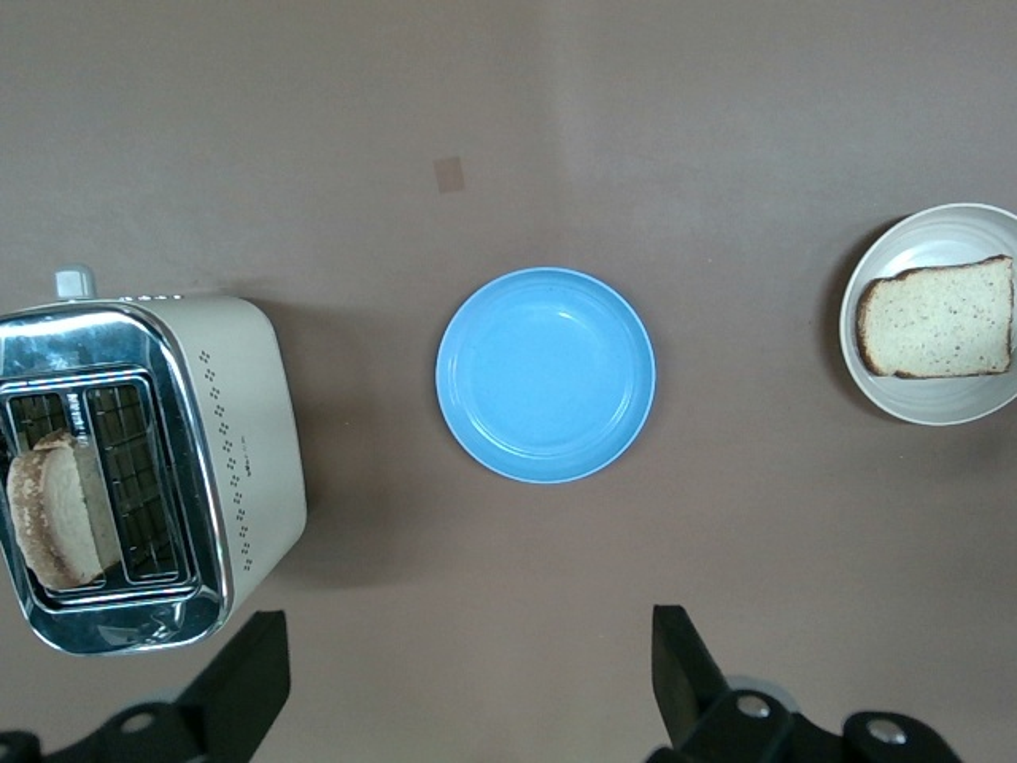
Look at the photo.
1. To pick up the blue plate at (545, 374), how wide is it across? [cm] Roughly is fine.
20
